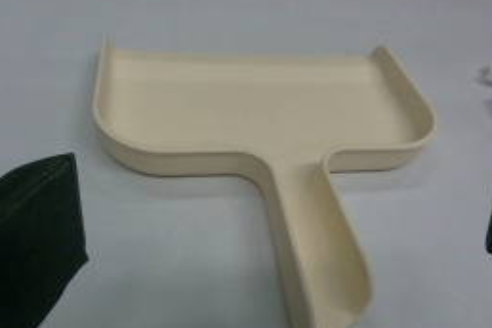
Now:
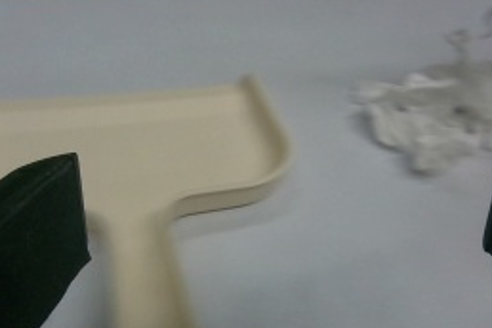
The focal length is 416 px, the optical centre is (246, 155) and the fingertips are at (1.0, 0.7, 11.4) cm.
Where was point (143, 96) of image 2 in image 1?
[282, 58]
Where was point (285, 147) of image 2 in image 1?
[429, 118]
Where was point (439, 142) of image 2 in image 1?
out of view
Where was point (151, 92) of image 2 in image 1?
[288, 56]
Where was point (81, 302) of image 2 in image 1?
[247, 243]
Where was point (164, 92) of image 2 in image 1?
[301, 57]
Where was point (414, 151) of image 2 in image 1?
out of view
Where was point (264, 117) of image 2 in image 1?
[403, 88]
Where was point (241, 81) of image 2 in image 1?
[373, 53]
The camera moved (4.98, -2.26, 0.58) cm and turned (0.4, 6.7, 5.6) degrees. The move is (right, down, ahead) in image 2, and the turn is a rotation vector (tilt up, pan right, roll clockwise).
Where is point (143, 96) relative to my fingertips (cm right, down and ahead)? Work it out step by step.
Match in image 1: (282, 58)
Lens distortion: small
Corrected for the turn = (282, 58) rotated by (-0.4, -6.7, -5.6) degrees = (224, 61)
Disparity in x = 224 - 143 = 81 px
Pixels from centre = 224 - 246 = -22 px
Depth = (focal length * move right - pixels from centre * move ahead) / disparity = (416 * 4.98 - (-22) * 0.58) / 81 = (2071.68 - (-12.76)) / 81 = 2084.44 / 81 = 25.7 cm
Right of the camera = (x - centre x) * depth / focal length = (143 - 246) * 25.7 / 416 = -6.4 cm
Down from the camera = (y - centre y) * depth / focal length = (96 - 155) * 25.7 / 416 = -3.6 cm
Offset = (right, down, depth) - fingertips = (-6.4, -3.6, 25.7) - (1.0, 0.7, 11.4) = (-7.4, -4.3, 14.3) cm
Between the fingers? no
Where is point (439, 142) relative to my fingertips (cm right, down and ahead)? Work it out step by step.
Match in image 1: out of view, so can't triangulate
Estimated depth: about 24.9 cm
Right of the camera = (x - centre x) * depth / focal length = (439 - 246) * 24.9 / 416 = 11.6 cm
Down from the camera = (y - centre y) * depth / focal length = (142 - 155) * 24.9 / 416 = -0.8 cm
Offset = (right, down, depth) - fingertips = (11.6, -0.8, 24.9) - (1.0, 0.7, 11.4) = (10.6, -1.5, 13.5) cm
Between the fingers? no
